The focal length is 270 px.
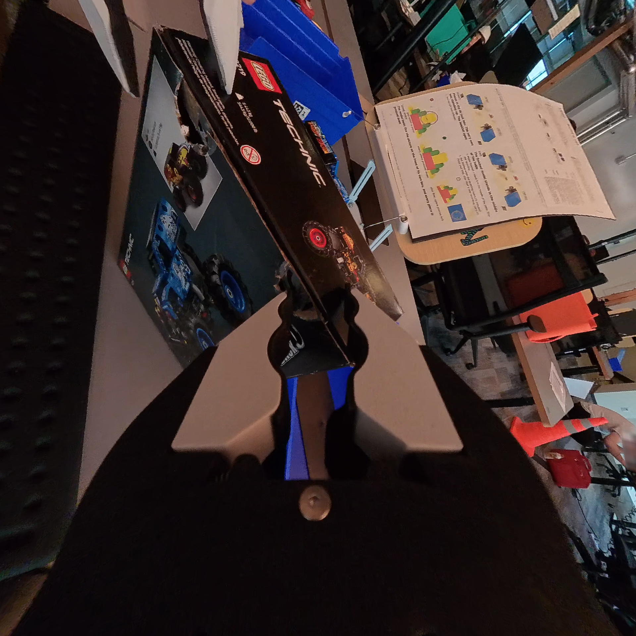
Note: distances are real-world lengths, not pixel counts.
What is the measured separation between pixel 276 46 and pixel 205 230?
74.8cm

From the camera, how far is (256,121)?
153 mm

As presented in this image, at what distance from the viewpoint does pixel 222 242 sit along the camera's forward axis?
0.168 meters

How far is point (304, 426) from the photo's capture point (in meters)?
0.410

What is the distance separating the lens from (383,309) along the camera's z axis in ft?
0.545

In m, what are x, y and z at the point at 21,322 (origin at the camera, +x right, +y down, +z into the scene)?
(-0.264, 0.004, 0.237)

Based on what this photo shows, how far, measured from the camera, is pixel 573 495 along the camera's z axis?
3403mm

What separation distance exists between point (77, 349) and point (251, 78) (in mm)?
276

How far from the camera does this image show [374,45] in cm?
214.5

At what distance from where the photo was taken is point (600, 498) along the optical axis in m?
4.094

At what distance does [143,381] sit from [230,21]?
313 millimetres

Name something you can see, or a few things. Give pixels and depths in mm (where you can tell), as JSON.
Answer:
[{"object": "blue bin", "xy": [302, 69]}, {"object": "board", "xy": [482, 161], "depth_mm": 462}, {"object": "orange cone", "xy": [550, 430]}]

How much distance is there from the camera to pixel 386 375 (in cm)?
8.2

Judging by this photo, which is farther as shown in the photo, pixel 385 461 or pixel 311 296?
pixel 311 296

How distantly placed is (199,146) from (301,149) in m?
0.061

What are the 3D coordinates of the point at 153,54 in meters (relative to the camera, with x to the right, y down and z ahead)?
(-0.086, -0.138, 0.140)

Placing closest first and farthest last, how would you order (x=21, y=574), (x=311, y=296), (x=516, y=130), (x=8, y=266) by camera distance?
(x=311, y=296), (x=21, y=574), (x=8, y=266), (x=516, y=130)

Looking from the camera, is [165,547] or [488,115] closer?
[165,547]
